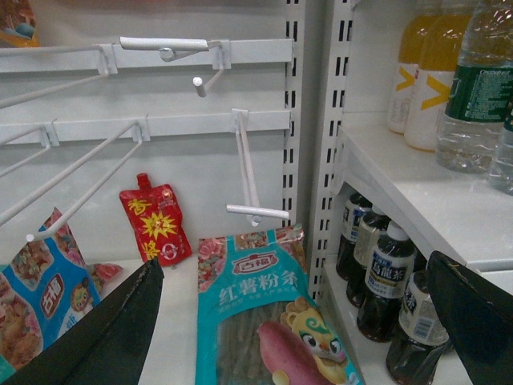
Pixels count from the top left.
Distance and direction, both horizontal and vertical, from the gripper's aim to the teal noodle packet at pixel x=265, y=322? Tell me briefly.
Approximately 0.006 meters left and 0.290 meters down.

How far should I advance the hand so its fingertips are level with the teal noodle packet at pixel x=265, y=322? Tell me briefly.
About 0.216 meters, forward only.

